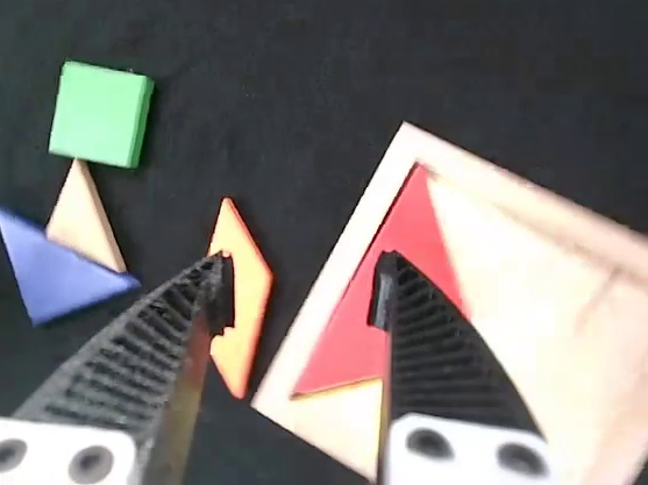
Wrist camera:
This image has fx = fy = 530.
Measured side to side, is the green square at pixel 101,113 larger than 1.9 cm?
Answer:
yep
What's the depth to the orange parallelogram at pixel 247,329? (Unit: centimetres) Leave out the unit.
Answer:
20.3
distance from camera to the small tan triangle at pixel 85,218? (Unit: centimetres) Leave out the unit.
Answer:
21.4
